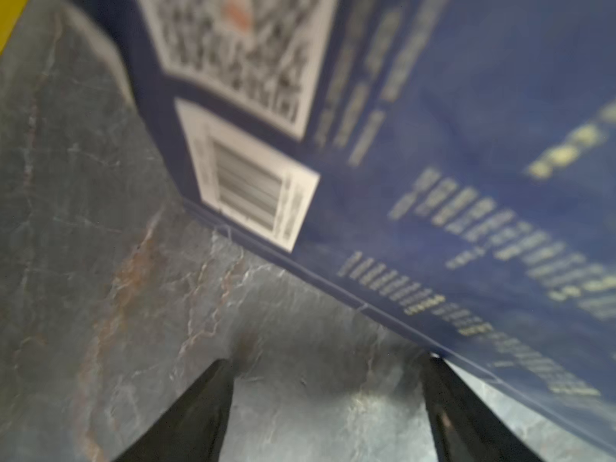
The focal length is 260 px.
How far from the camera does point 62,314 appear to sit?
4.21 inches

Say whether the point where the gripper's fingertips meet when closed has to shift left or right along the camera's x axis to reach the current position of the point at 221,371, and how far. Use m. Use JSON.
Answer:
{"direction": "left", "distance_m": 0.033}

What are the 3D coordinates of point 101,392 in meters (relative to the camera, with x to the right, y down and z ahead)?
(-0.082, 0.060, 0.110)

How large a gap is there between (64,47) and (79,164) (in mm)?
37

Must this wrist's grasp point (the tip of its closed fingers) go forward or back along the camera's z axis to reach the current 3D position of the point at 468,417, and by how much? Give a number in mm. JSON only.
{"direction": "back", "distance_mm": 29}

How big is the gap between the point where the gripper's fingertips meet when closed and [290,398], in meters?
0.02

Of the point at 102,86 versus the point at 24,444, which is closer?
the point at 102,86

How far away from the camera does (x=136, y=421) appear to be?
11.0cm

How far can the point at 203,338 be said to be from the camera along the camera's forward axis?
0.10 m

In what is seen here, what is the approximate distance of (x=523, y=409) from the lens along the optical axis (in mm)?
92

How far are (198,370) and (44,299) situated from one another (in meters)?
0.07

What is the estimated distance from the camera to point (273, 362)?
0.10 meters

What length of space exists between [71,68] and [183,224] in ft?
0.20

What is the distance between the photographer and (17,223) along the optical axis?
104 mm

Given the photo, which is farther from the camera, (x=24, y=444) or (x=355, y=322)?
(x=24, y=444)

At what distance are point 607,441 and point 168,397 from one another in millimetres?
157

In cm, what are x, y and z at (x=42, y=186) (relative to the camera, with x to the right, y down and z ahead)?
(-9.7, -1.5, 10.1)

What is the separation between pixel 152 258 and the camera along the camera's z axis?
0.10 m

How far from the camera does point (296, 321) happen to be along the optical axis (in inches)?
3.84

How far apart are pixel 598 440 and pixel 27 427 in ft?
0.71

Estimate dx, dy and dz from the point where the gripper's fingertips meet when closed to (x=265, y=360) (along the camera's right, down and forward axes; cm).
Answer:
(-2.1, -0.4, 0.6)

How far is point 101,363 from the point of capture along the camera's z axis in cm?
10.8

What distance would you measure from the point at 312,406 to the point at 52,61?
0.488 feet

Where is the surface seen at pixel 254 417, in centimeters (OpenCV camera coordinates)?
(-2.1, 6.9, 10.4)
